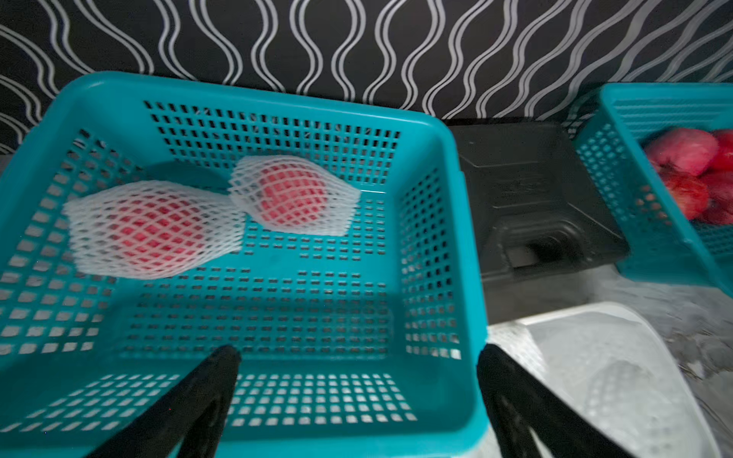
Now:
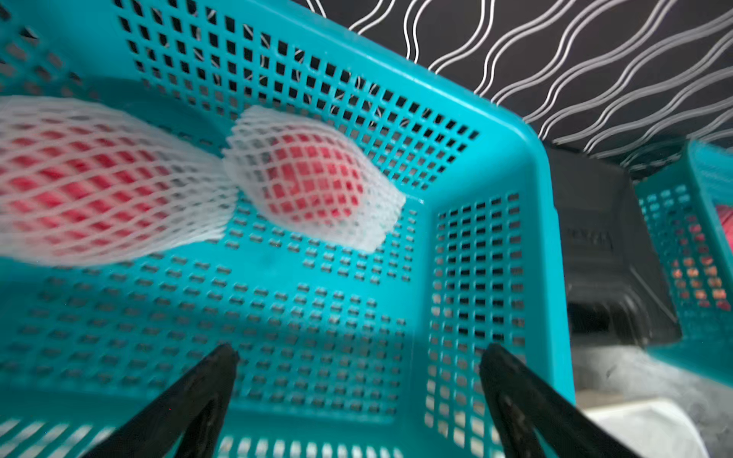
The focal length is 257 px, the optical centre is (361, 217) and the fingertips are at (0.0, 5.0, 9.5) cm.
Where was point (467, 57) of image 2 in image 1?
[388, 80]
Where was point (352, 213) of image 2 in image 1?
[319, 209]
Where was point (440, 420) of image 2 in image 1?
[414, 345]
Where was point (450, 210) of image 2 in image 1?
[404, 192]
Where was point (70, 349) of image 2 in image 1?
[160, 334]
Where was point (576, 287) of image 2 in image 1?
[513, 228]
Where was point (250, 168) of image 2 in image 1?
[246, 196]
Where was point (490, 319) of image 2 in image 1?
[433, 272]
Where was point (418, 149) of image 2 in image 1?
[364, 154]
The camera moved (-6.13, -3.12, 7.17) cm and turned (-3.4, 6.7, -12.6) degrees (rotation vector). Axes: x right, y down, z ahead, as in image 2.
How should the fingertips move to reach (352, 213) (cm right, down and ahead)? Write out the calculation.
In image 1: (319, 209)
Lens distortion: small
Corrected for the turn = (319, 209) rotated by (3.4, -6.7, 12.6) degrees = (292, 181)
Shift in x = 292 − 352 = -60 px
Pixels from centre = 292 − 361 = -69 px
Depth = (focal length × move right − pixels from centre × move ahead) / shift = (257 × (-6.13) − (-69) × 7.17) / (-60) = (-1575.41 − (-494.73)) / (-60) = -1080.68 / (-60) = 18.0 cm
Right of the camera = (x − centre x) × depth / focal length = (352 − 361) × 18.0 / 257 = -0.6 cm
Down from the camera = (y − centre y) × depth / focal length = (213 − 217) × 18.0 / 257 = -0.3 cm
Offset = (right, down, depth) − fingertips = (-0.6, -0.3, 18.0) − (0.0, 5.0, 9.5) = (-0.6, -5.3, 8.5) cm
Would the fingertips close on that exact spot? no
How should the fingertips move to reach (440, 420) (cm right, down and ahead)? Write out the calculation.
In image 1: (414, 345)
Lens distortion: small
Corrected for the turn = (414, 345) rotated by (3.4, -6.7, 12.6) degrees = (356, 330)
Shift in y = 330 − 420 = -90 px
Pixels from centre = 330 − 217 = 113 px
Depth = (focal length × move down − pixels from centre × move ahead) / shift = (257 × (-3.12) − 113 × 7.17) / (-90) = (-801.84 − 810.21) / (-90) = -1612.05 / (-90) = 17.9 cm
Right of the camera ≈ 5.6 cm
Down from the camera ≈ 13.3 cm
Offset = (right, down, depth) − fingertips = (5.6, 13.3, 17.9) − (0.0, 5.0, 9.5) = (5.6, 8.3, 8.4) cm
Would the fingertips close on that exact spot? no
